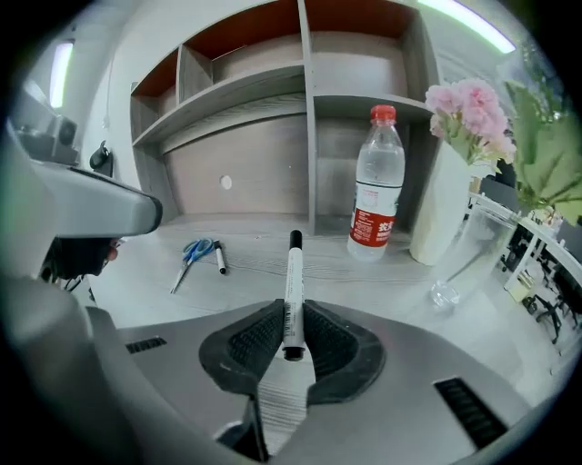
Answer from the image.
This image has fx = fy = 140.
What distance is the surface at (195,176) from the camera at? Answer: 430 millimeters
How far away from the viewer does the surface at (240,281) sit? Answer: 192 millimeters
What's the distance from my viewpoint to the surface at (346,226)? Answer: 326 millimeters
which is nearer, the surface at (315,263) or the surface at (324,169) Answer: the surface at (315,263)
distance camera the surface at (195,225) Answer: 394 millimeters
